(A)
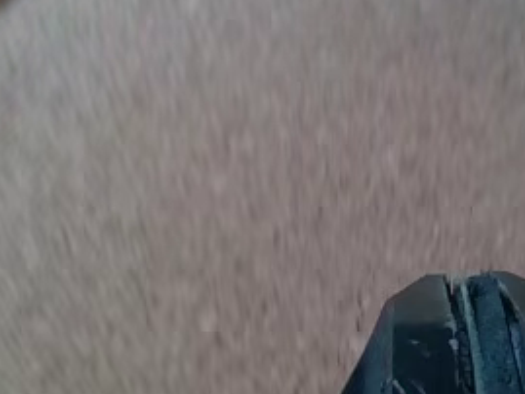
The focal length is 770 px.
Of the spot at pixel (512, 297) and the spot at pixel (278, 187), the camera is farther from the spot at pixel (278, 187).
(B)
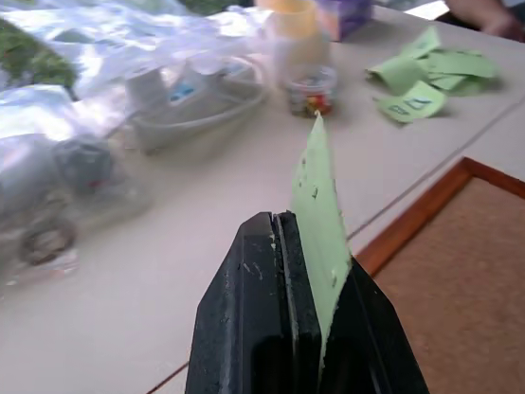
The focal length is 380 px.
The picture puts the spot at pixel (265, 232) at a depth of 7.7 cm.
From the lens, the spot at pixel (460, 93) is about 44.5 cm away.
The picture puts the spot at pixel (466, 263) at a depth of 24.6 cm.
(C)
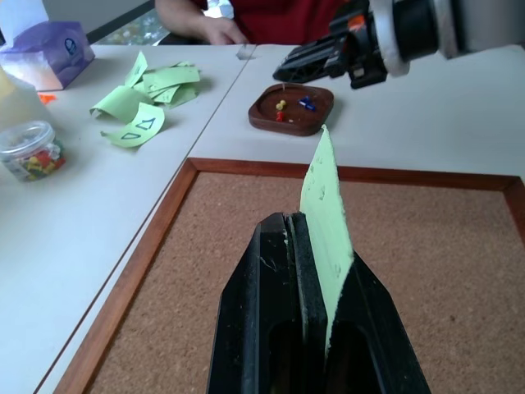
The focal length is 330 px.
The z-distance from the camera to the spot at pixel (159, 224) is 26.6 cm.
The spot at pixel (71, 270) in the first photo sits 18.6 cm from the camera.
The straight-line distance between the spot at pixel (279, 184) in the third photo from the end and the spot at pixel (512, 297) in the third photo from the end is 12.1 cm.
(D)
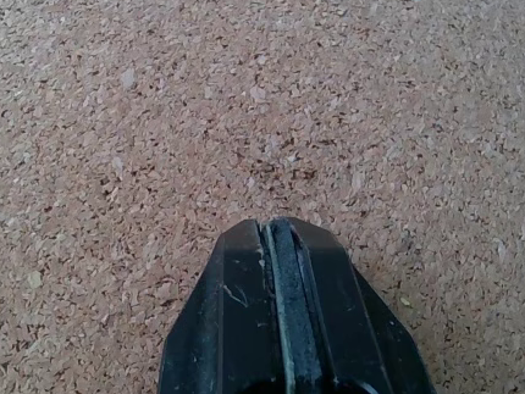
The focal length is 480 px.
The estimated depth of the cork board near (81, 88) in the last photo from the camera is 11.7 cm.
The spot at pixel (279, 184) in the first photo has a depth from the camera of 19.7 cm.
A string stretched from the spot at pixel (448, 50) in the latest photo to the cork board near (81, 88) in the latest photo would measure 9.7 cm.
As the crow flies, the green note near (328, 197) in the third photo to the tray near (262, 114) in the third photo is 32.3 cm.
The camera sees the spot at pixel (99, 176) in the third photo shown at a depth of 35.0 cm.
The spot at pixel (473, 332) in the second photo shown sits 21.1 cm from the camera.
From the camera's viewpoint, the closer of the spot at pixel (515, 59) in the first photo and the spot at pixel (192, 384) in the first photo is the spot at pixel (192, 384) in the first photo.
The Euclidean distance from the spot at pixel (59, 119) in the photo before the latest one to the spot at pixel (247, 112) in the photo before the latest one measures 27.8 cm.
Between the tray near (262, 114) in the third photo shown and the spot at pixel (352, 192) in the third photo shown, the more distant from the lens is the tray near (262, 114) in the third photo shown.
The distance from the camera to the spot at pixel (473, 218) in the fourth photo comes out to 11.5 cm.
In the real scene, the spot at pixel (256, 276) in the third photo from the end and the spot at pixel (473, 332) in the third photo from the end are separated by 19.7 cm, point to point.
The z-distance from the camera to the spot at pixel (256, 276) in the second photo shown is 6.6 cm.
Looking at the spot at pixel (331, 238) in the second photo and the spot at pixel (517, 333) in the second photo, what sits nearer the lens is the spot at pixel (331, 238) in the second photo.
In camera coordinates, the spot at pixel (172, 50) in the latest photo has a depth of 12.4 cm.
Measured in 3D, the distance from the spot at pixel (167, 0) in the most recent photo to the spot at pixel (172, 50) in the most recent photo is 1.7 cm.
